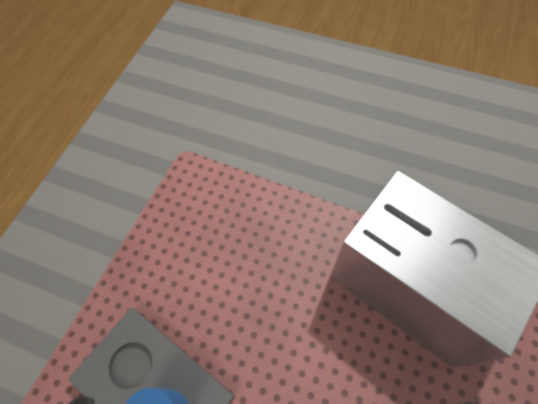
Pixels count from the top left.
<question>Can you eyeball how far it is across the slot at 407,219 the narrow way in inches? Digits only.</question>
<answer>0.3</answer>
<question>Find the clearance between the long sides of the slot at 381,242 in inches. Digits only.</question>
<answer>0.2</answer>
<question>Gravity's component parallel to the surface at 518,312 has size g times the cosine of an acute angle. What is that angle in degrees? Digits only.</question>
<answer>90</answer>
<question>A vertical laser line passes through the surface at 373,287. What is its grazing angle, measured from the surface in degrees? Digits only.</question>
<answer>0</answer>
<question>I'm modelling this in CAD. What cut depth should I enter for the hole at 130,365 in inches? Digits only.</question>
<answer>0.2</answer>
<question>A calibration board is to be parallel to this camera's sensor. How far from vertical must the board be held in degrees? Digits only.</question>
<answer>63</answer>
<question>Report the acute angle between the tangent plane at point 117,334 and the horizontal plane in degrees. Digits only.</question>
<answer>0</answer>
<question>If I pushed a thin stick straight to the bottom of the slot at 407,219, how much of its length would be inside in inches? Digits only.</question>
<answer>0.4</answer>
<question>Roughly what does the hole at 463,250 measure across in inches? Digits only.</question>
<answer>0.6</answer>
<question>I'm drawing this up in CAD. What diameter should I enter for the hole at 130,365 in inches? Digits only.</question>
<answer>1.2</answer>
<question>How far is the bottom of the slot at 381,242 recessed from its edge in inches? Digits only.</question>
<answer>0.2</answer>
